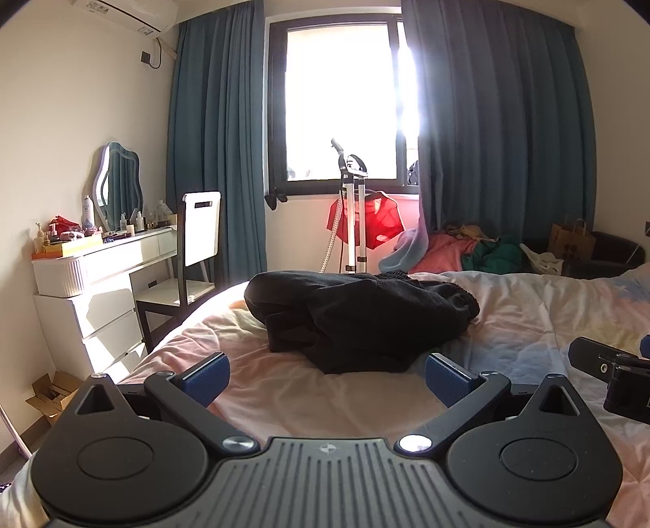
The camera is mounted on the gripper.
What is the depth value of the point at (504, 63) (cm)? Looks like 136.0 centimeters.
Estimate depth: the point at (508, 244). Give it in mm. 1332 millimeters.
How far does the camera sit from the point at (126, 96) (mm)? That's 1340 millimeters.
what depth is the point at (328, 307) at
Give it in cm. About 49.5 centimeters from the camera.
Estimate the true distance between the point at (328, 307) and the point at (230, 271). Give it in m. Just about 1.657 meters.
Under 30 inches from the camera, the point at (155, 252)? No
